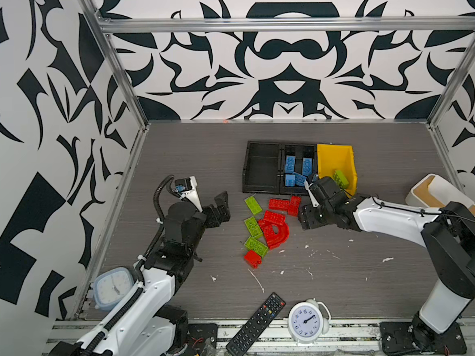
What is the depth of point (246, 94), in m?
1.19
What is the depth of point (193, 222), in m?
0.65
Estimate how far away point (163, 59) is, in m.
1.07
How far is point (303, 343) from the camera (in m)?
0.75
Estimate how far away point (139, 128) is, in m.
1.27
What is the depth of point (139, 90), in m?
1.16
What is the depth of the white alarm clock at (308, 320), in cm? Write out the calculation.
Edges: (287, 322), (330, 319)
Physical size ≈ 11.2 cm
Size in pixels = sqrt((330 - 287)^2 + (322 - 319)^2) = 43 px
Focal length ≈ 310 px
Distance = focal length * physical size / size in pixels = 310 * 11.2 / 43 = 80.7 cm
